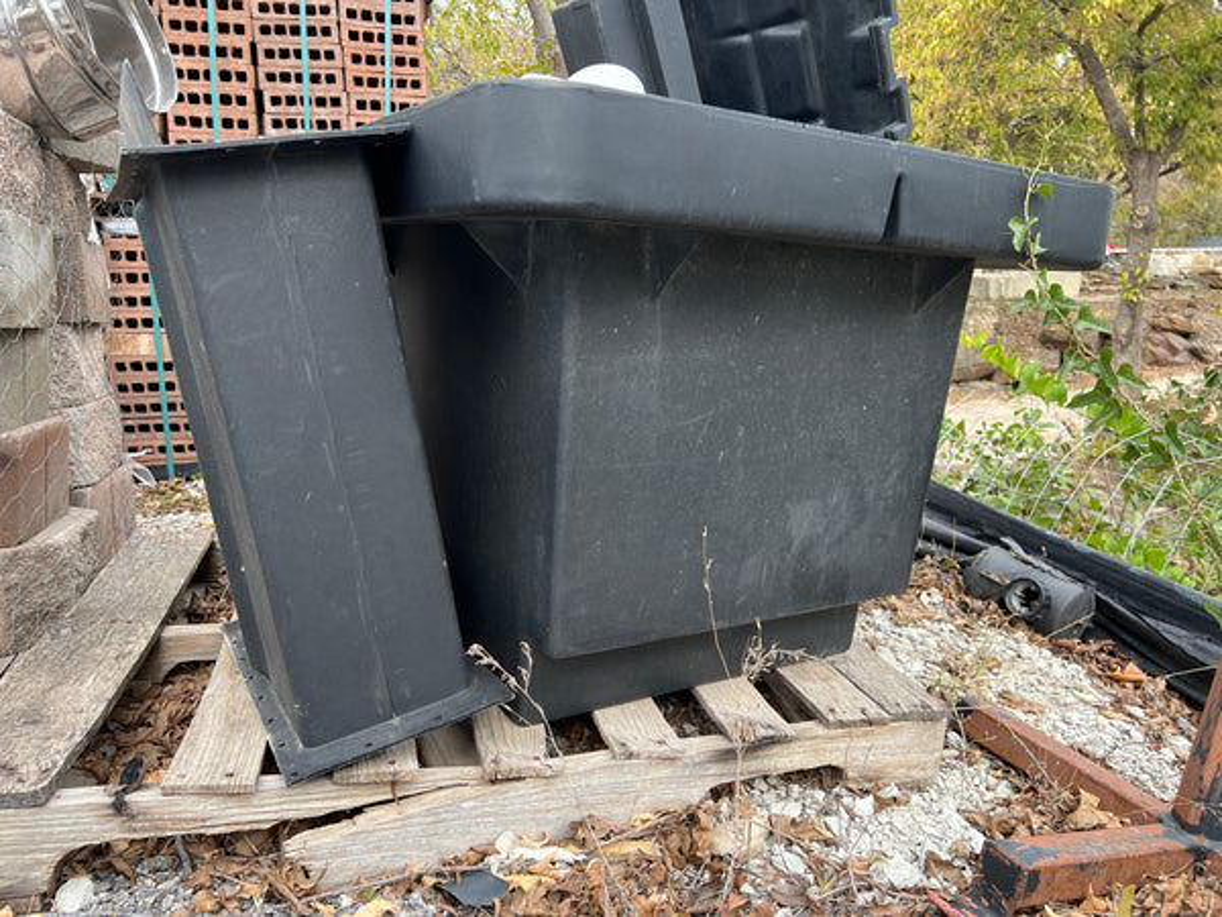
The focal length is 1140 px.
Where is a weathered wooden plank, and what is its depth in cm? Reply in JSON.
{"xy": [603, 795], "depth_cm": 137.5}
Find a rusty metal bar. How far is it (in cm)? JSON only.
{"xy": [1056, 761], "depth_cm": 152.2}
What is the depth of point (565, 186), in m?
1.148
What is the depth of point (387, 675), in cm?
134.0
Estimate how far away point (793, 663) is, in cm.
162.0
